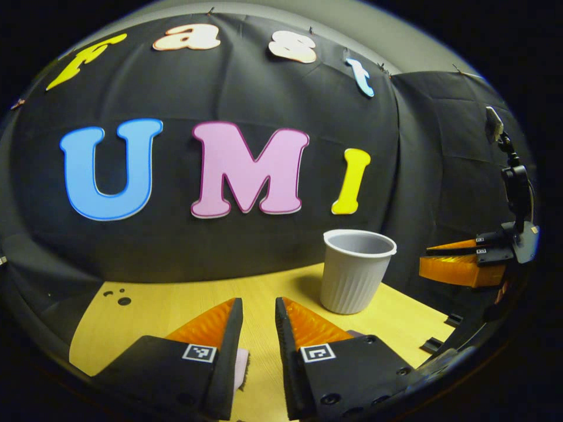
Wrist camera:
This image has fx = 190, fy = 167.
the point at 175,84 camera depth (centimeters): 30.1
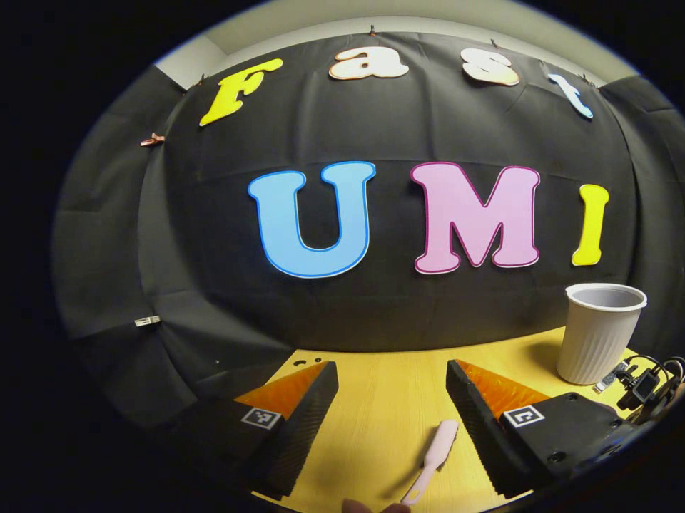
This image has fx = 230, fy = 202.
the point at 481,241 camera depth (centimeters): 49.2
